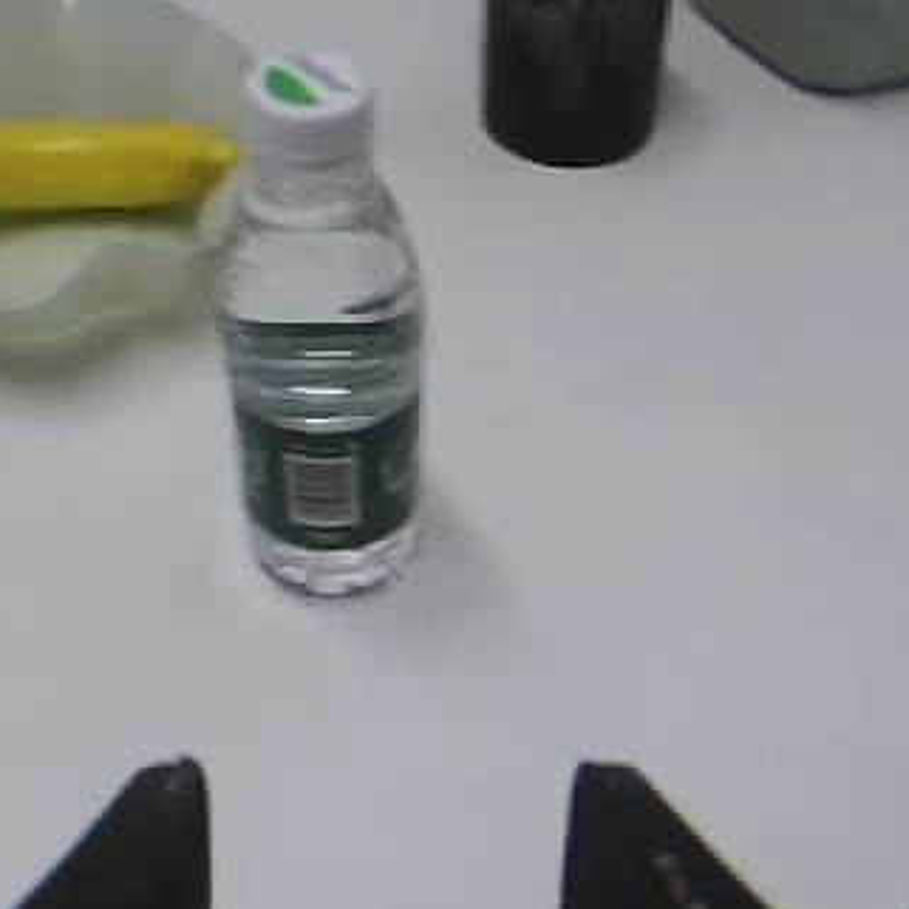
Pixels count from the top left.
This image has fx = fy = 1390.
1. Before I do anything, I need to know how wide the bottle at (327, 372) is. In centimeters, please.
5.6
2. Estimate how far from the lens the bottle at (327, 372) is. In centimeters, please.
37.5
